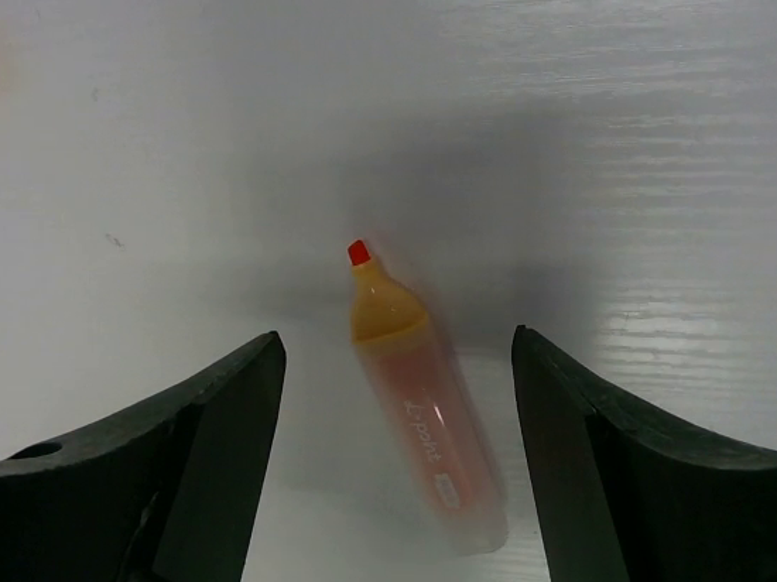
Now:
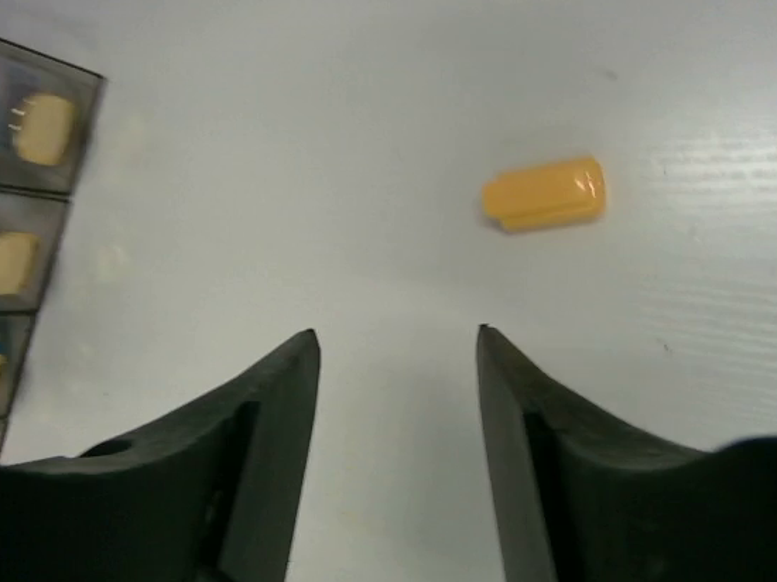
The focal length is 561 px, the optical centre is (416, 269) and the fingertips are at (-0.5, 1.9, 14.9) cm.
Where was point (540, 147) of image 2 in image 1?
out of view
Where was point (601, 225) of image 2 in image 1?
out of view
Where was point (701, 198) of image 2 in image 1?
[88, 45]
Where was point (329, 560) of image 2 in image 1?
out of view
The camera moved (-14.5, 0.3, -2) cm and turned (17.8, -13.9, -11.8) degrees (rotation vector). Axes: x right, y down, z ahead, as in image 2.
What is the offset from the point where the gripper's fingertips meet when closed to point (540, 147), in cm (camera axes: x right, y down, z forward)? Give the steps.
Same point in image 1: out of view, so can't triangulate
Depth ~ 22.9 cm
Right of the camera = (x - centre x) * depth / focal length = (540 - 416) * 22.9 / 561 = 5.1 cm
Down from the camera = (y - centre y) * depth / focal length = (147 - 269) * 22.9 / 561 = -5.0 cm
Offset = (right, down, depth) - fingertips = (5.1, -5.0, 22.9) - (-0.5, 1.9, 14.9) = (5.6, -6.9, 8.0) cm
Is that point where the fingertips would close? no
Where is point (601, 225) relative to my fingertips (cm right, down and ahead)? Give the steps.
Same point in image 1: out of view, so can't triangulate
Depth ~ 21.9 cm
Right of the camera = (x - centre x) * depth / focal length = (601 - 416) * 21.9 / 561 = 7.2 cm
Down from the camera = (y - centre y) * depth / focal length = (225 - 269) * 21.9 / 561 = -1.7 cm
Offset = (right, down, depth) - fingertips = (7.2, -1.7, 21.9) - (-0.5, 1.9, 14.9) = (7.7, -3.6, 7.0) cm
Is that point where the fingertips would close? no
